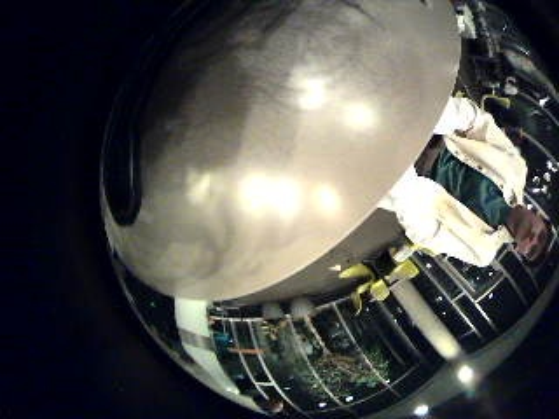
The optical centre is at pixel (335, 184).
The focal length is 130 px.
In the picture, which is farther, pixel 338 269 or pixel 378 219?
pixel 338 269

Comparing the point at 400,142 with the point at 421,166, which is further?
the point at 421,166

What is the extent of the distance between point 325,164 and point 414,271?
325.9cm

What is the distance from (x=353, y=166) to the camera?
0.090 m

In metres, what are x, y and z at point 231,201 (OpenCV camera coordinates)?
(-0.061, 0.010, 0.064)

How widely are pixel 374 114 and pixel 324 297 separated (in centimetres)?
388.0

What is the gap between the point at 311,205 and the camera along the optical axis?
9.1cm

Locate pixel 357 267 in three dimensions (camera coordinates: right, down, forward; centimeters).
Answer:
(40.9, 155.2, 216.4)

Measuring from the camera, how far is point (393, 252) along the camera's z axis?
8.736ft

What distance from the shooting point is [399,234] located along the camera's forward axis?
228.2cm

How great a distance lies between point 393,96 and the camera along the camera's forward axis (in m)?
0.075

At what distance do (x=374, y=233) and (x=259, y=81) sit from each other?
1.972 m

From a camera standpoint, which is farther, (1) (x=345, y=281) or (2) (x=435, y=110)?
(1) (x=345, y=281)

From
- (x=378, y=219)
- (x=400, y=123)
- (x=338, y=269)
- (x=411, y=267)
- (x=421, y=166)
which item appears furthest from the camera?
(x=411, y=267)

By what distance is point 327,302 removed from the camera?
101.33 inches

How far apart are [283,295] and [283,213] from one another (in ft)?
9.049

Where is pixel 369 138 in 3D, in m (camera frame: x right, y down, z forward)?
(0.023, -0.031, 0.084)

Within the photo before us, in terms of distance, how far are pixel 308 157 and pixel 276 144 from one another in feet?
0.063

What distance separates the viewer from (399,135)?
0.094 meters

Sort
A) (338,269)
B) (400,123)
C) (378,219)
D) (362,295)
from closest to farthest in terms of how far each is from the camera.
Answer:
(400,123)
(378,219)
(338,269)
(362,295)

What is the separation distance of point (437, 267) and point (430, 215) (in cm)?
421.9

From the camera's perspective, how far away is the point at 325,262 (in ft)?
5.399

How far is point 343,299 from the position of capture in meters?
2.701
